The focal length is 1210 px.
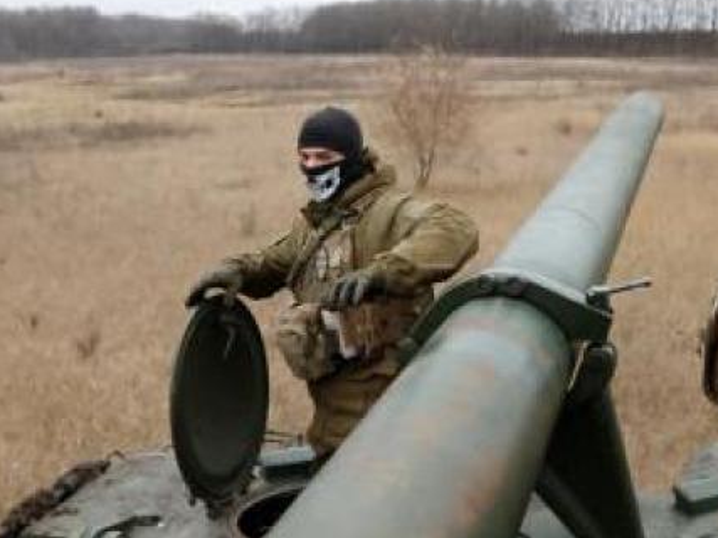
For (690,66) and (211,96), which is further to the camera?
(690,66)

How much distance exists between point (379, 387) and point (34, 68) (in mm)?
77371

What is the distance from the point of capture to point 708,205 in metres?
15.8

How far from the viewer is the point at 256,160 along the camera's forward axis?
2343 cm

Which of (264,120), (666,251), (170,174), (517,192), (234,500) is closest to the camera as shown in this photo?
(234,500)

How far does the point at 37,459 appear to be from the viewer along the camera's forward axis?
785 cm

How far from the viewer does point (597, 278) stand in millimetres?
3193

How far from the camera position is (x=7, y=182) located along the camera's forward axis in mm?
20663

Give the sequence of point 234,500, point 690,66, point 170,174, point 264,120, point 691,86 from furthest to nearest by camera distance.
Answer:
point 690,66 > point 691,86 > point 264,120 > point 170,174 > point 234,500

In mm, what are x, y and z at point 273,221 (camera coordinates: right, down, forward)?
(-1090, -612, 16214)

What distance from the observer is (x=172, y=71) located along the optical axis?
6762cm

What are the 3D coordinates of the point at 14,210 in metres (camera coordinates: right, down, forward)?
(-4.73, -0.77, 17.58)

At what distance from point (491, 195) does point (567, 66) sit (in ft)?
153

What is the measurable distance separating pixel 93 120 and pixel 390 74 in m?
13.8

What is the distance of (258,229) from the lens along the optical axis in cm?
1554

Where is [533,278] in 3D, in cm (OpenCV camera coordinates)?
(38, 2, 256)

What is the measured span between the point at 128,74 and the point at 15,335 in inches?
2199

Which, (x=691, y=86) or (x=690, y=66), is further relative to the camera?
(x=690, y=66)

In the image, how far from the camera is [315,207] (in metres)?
5.10

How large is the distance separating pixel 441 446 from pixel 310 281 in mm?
3376

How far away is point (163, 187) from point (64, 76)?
4765 cm

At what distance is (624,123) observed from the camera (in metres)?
5.28

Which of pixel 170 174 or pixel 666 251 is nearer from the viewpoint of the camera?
pixel 666 251
